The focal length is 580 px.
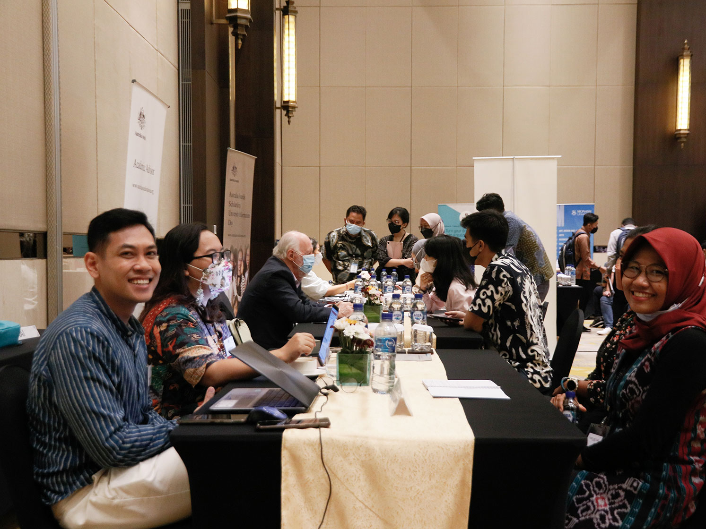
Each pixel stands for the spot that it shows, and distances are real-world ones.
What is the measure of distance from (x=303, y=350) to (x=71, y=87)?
7.73 ft

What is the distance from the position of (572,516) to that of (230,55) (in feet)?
18.5

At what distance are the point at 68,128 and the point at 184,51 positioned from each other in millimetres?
2353

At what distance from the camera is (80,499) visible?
1.47 meters

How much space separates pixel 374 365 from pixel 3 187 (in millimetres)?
1976

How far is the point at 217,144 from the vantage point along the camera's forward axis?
6.03m

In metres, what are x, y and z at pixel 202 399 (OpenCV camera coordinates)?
(-0.55, 0.49, 2.13)

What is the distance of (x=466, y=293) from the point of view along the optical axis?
3.99m

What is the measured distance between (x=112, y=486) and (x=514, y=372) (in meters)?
1.44

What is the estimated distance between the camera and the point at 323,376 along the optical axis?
84.0 inches

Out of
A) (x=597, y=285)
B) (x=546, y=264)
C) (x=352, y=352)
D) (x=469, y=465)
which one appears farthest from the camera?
(x=597, y=285)

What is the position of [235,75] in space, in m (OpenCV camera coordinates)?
(-1.34, -2.16, 6.67)

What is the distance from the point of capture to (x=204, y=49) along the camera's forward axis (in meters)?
5.46

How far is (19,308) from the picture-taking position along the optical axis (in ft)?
9.62

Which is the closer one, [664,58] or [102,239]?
[102,239]

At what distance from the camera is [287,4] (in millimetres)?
6160

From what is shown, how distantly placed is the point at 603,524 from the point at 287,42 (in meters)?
5.97

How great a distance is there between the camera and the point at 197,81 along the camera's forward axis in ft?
17.9

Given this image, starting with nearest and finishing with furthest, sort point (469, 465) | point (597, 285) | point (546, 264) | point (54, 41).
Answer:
point (469, 465)
point (54, 41)
point (546, 264)
point (597, 285)

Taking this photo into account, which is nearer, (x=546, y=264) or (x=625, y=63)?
(x=546, y=264)

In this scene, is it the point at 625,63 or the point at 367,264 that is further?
the point at 625,63

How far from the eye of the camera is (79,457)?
4.84 feet

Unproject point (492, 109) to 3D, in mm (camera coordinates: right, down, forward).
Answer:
(2241, -2503, 9381)
